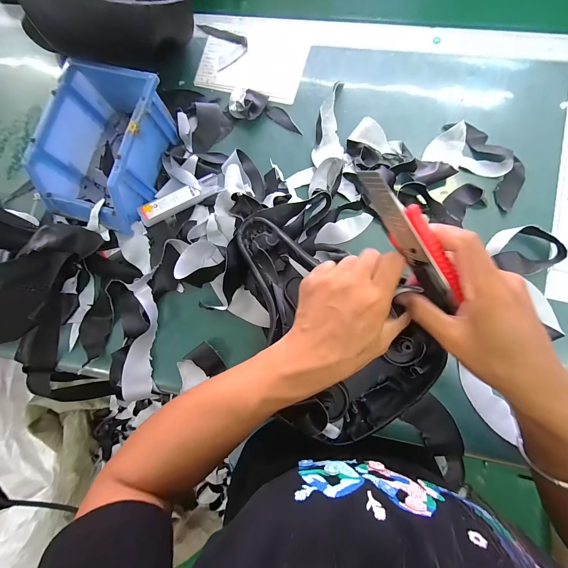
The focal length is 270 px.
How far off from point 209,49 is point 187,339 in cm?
41.9

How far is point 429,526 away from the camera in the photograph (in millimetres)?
154

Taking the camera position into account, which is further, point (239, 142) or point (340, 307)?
point (239, 142)

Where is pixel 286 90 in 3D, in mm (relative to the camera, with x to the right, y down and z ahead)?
(3, -270, 376)

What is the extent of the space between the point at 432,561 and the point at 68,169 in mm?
511

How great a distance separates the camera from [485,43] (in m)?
0.365

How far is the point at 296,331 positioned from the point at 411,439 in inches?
7.92

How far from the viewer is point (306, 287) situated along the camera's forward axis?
8.89 inches

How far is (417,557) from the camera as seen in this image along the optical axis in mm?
137

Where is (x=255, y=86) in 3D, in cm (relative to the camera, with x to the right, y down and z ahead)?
(-4.0, -27.6, 37.8)

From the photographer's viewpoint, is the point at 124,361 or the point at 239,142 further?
the point at 239,142

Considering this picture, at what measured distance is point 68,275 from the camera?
361 millimetres

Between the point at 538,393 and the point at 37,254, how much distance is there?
47.4cm

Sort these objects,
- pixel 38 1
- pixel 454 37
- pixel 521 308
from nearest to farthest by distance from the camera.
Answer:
pixel 521 308
pixel 38 1
pixel 454 37

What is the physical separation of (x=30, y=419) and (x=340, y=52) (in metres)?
0.980

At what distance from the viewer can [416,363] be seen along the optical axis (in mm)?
254

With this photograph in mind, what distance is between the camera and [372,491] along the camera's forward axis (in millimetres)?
174

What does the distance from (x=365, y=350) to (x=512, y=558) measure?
129 mm

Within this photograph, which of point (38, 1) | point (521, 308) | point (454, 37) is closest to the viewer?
point (521, 308)

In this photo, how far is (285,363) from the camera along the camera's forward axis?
212 mm

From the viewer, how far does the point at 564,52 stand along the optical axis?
353mm

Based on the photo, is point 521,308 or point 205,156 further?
point 205,156

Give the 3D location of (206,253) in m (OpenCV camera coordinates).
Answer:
(-0.100, -0.039, 0.348)
